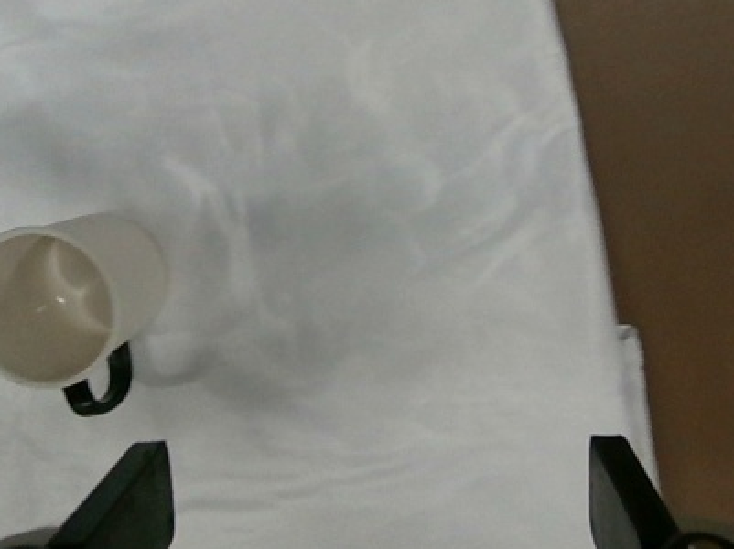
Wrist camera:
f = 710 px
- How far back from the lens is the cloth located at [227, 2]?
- 0.450 m
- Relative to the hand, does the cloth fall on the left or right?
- left
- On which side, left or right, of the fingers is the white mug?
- left
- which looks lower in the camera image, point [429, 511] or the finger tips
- point [429, 511]
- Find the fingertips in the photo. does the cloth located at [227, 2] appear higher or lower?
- higher
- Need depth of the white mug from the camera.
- 0.455 m
